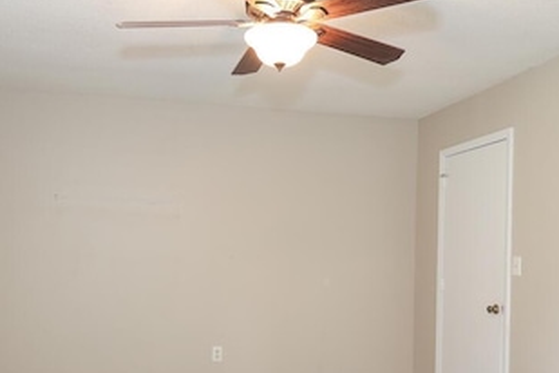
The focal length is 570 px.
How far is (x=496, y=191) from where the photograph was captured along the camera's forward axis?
3.91 m

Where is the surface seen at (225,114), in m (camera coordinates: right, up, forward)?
(-0.44, 0.55, 4.64)

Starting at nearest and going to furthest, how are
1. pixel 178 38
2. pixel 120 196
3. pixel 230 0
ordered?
pixel 230 0 → pixel 178 38 → pixel 120 196

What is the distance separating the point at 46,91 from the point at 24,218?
946mm

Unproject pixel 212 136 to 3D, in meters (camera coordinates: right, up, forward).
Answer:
(-0.53, 0.38, 4.59)

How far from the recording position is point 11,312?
4053mm

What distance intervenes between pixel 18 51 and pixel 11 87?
0.87m

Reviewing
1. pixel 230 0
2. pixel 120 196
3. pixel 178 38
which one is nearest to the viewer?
pixel 230 0

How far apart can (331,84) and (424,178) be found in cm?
134

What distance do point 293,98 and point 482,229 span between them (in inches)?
65.2

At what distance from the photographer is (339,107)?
468cm

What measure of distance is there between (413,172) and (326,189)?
0.79 m

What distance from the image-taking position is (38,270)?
414 cm

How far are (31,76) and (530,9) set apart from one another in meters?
3.04

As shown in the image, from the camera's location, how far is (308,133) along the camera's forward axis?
15.8 feet

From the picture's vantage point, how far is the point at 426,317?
4665 mm

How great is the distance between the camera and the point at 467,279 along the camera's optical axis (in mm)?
4137

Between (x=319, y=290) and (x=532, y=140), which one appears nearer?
(x=532, y=140)

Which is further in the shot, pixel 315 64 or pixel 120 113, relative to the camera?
pixel 120 113

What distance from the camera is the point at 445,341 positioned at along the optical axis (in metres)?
4.37

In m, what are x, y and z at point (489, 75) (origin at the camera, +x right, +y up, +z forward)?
(1.33, 0.69, 3.82)

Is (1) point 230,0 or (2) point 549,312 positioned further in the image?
(2) point 549,312

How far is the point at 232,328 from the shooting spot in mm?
4464
